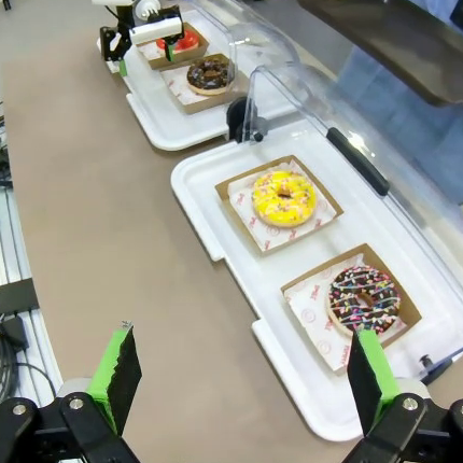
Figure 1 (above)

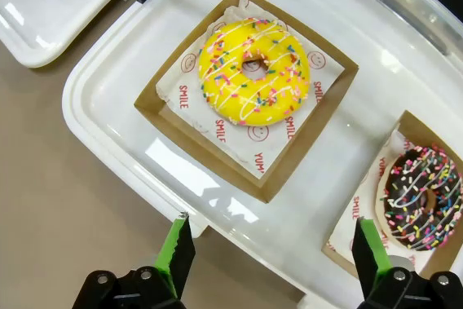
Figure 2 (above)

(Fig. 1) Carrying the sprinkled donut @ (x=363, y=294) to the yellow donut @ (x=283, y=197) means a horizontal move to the left in the frame.
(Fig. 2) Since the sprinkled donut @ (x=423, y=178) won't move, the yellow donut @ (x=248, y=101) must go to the right in the image to meet it.
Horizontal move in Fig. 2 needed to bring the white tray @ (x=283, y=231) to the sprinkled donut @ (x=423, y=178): right.
